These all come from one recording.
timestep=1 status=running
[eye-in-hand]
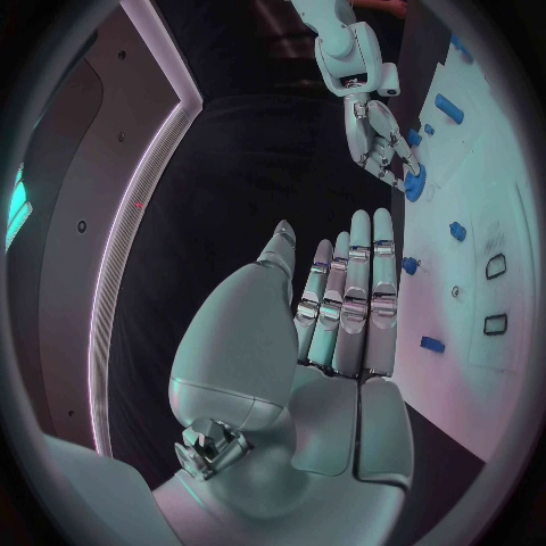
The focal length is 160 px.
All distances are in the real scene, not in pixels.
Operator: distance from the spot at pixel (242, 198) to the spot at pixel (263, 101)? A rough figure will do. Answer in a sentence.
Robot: The direct distance between the spot at pixel (242, 198) and the spot at pixel (263, 101) works out to 93 cm.
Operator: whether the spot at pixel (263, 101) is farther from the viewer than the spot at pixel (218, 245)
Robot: yes
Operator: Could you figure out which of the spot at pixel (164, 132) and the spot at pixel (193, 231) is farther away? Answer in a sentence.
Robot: Between the spot at pixel (164, 132) and the spot at pixel (193, 231), the more distant from the lens is the spot at pixel (164, 132).
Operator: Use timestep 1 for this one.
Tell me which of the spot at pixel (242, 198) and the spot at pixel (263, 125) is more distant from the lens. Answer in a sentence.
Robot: Of the two, the spot at pixel (242, 198) and the spot at pixel (263, 125), the farther is the spot at pixel (263, 125).
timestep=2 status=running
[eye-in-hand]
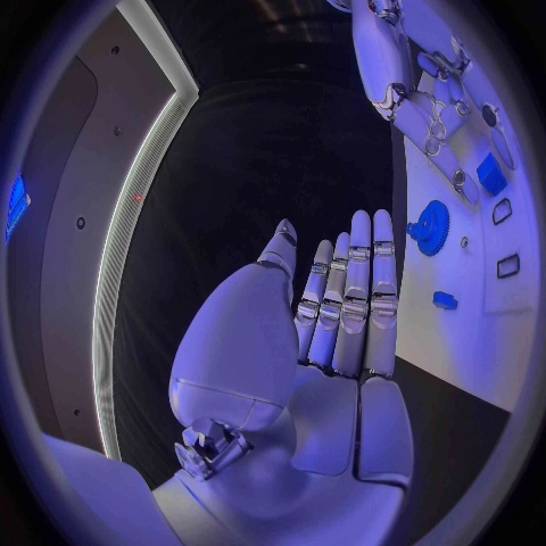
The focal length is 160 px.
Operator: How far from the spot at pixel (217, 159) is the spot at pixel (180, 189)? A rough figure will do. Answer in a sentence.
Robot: The vector from the spot at pixel (180, 189) to the spot at pixel (217, 159) has a length of 32 cm.
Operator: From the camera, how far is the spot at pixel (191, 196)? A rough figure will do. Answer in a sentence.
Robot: The distance between the lens and the spot at pixel (191, 196) is 88 cm.
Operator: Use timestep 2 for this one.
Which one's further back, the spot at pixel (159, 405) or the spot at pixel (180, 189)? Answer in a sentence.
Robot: Seen from the camera, of the spot at pixel (159, 405) and the spot at pixel (180, 189) the further one is the spot at pixel (180, 189).
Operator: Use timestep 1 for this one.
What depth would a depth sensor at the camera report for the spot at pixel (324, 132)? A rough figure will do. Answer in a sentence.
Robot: By my estimate, the spot at pixel (324, 132) is 82 cm from the camera.
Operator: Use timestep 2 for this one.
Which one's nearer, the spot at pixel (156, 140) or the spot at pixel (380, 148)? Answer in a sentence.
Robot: Of the spot at pixel (156, 140) and the spot at pixel (380, 148), the shallower in depth is the spot at pixel (380, 148).
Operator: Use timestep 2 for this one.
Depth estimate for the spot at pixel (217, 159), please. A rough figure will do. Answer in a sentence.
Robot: The image puts the spot at pixel (217, 159) at a depth of 89 cm.
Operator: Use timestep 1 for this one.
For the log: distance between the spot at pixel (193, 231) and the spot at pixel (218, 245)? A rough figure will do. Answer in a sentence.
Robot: Going straight from the spot at pixel (193, 231) to the spot at pixel (218, 245) covers 22 cm.
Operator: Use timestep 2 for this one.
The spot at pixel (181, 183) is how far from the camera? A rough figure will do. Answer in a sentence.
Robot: The camera is separated from the spot at pixel (181, 183) by 93 cm.
